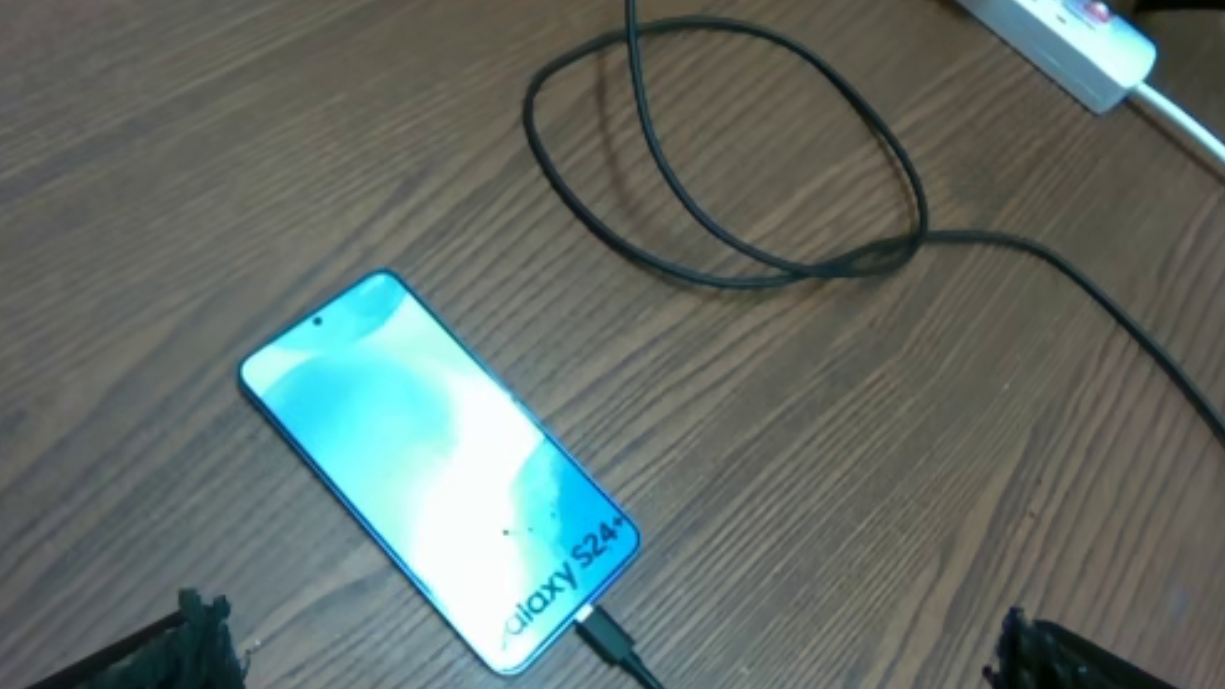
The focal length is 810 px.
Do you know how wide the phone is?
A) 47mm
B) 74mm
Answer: B
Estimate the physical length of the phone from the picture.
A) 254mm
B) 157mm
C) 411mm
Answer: B
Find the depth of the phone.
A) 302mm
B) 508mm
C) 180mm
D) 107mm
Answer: A
